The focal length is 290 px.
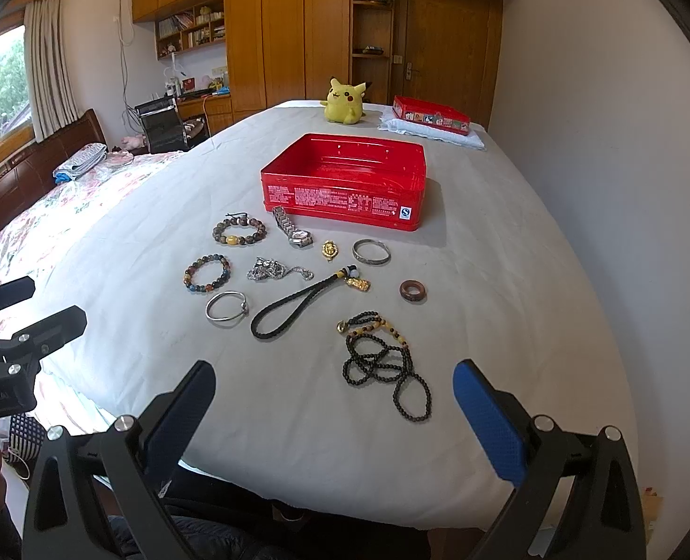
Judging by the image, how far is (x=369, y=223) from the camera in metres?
0.427

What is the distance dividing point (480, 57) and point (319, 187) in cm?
286.8

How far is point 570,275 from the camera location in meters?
0.370

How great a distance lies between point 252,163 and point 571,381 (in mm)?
714

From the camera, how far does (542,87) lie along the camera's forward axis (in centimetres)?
120.1

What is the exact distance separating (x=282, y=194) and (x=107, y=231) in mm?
374

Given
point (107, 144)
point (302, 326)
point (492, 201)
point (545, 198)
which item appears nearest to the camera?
point (302, 326)

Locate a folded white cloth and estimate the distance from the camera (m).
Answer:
(428, 134), 0.817 m

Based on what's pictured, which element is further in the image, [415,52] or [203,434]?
[415,52]

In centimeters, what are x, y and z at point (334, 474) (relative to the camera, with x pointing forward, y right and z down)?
(18.8, -0.7, 15.2)

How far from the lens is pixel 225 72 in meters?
2.411

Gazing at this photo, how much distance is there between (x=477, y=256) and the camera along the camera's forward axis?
38.7 centimetres

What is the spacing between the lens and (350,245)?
389 mm

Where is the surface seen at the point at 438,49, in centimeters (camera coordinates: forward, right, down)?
(199.2, 90.8, -219.2)

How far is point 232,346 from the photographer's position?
0.883 ft

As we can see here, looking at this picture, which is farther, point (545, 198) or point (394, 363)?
point (545, 198)

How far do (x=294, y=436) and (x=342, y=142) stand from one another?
21.82 inches

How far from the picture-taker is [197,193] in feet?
1.659
